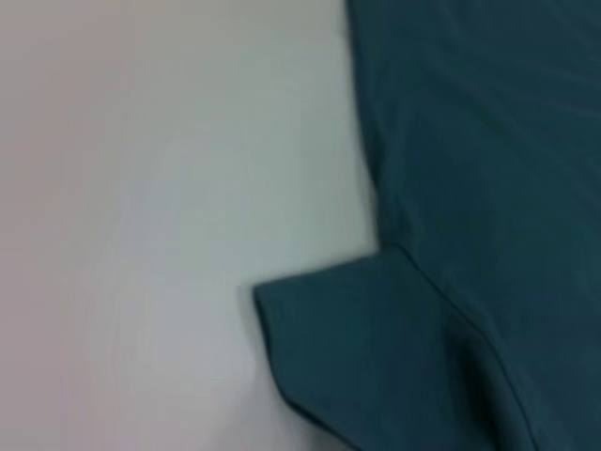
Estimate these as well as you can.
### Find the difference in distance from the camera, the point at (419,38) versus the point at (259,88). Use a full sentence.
Subtracting the depth of the point at (259,88) from that of the point at (419,38) gives 0.083 m.

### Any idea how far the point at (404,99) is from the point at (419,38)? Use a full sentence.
The point at (404,99) and the point at (419,38) are 0.065 m apart.

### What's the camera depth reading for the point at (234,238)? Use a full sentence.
The range from the camera to the point at (234,238) is 0.259 m.

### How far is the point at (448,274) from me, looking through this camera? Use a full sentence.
Looking through the camera, the point at (448,274) is about 0.293 m away.

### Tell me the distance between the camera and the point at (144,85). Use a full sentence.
The point at (144,85) appears at a camera distance of 0.282 m.

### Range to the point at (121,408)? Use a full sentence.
The distance from the camera to the point at (121,408) is 0.205 m.

